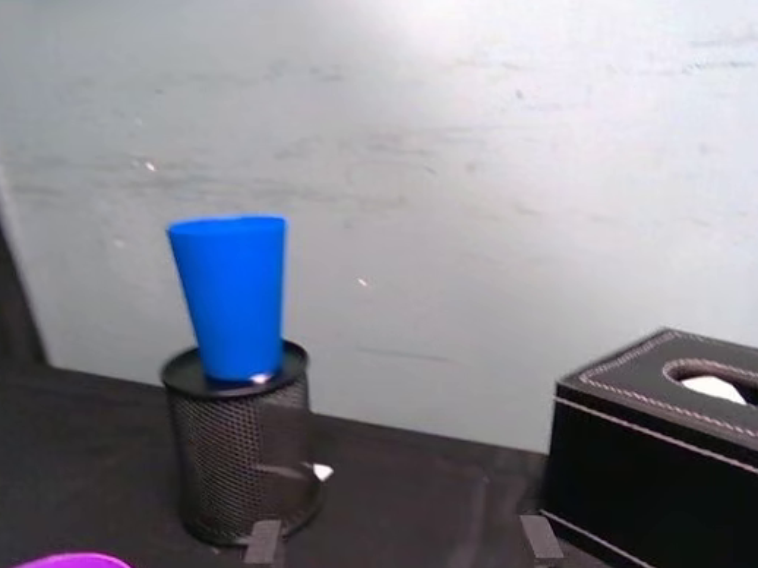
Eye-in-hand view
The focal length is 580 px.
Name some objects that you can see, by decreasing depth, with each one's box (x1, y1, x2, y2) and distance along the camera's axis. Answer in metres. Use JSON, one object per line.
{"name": "black mesh pen holder", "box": [161, 341, 322, 545], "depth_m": 0.311}
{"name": "blue cup", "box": [168, 215, 287, 382], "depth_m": 0.287}

